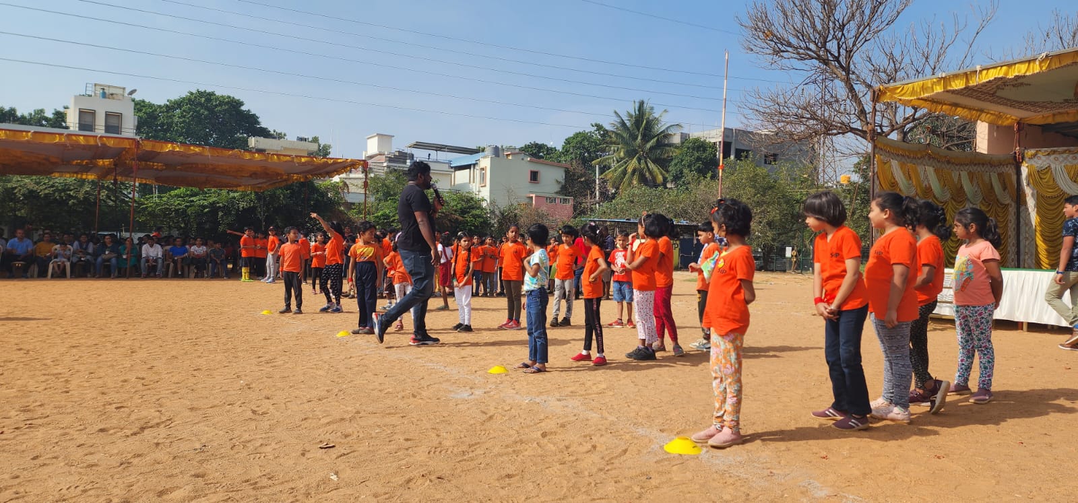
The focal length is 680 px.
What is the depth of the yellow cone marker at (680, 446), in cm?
424.2
